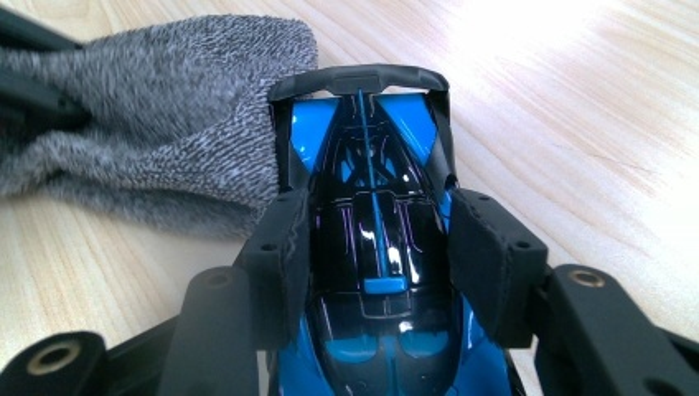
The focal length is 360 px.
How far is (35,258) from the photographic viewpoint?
13.4cm

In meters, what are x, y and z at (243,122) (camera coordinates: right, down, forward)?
(-0.036, -0.025, 0.121)

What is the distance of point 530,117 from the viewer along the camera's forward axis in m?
0.171

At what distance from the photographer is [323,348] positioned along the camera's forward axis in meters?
0.082

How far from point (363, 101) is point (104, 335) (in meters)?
0.117

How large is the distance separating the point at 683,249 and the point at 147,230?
20.7 cm

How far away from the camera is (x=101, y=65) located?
0.442ft

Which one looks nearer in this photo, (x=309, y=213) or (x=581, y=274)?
(x=581, y=274)

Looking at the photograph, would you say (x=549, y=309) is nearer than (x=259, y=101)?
Yes

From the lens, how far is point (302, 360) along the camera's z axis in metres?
0.081

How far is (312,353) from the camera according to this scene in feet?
0.267

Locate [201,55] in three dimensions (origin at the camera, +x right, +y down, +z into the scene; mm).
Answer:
(-58, -56, 141)

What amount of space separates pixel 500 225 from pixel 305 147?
0.203 ft

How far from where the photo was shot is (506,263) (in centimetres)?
6.7

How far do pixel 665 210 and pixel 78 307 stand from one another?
0.745 feet

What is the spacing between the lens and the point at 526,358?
0.329ft

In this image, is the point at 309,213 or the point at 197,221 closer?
the point at 309,213

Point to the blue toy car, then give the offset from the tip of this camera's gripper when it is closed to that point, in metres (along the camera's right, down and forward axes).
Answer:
[368,248], offset (-0.004, 0.006, -0.025)
